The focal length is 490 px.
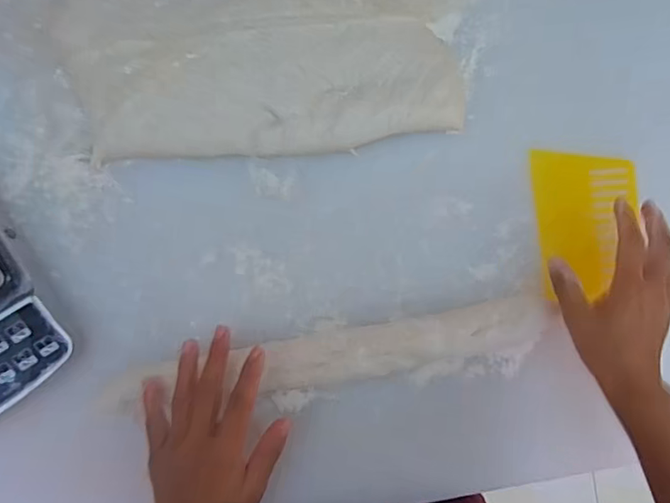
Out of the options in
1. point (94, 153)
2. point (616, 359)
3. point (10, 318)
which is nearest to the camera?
point (616, 359)

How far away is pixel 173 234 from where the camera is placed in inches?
17.44

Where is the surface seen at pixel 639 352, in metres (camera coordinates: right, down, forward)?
(0.226, 0.075, 0.350)

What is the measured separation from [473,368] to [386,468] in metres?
0.115

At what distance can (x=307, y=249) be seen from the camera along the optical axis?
17.39 inches

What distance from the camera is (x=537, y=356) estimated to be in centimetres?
44.1

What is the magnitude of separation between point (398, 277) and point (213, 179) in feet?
0.611

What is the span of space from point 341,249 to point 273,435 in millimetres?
164

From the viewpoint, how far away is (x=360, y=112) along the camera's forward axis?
431 millimetres

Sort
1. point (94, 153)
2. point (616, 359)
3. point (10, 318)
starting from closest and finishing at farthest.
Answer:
point (616, 359) < point (10, 318) < point (94, 153)

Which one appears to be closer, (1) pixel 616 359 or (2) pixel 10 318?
(1) pixel 616 359

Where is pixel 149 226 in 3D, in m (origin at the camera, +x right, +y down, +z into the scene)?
(-0.159, -0.021, 0.443)

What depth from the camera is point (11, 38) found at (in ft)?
1.342

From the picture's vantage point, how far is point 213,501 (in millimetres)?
353

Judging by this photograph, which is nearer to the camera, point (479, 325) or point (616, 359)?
point (616, 359)

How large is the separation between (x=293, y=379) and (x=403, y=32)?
0.314 metres

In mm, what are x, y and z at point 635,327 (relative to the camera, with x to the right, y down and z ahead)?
(225, 57, 354)

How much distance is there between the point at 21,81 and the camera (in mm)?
425

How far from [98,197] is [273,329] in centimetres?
18.8

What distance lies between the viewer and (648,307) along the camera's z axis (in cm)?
35.3

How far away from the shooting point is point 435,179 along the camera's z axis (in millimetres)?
444

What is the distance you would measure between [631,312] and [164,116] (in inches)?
15.77

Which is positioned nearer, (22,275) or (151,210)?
(22,275)
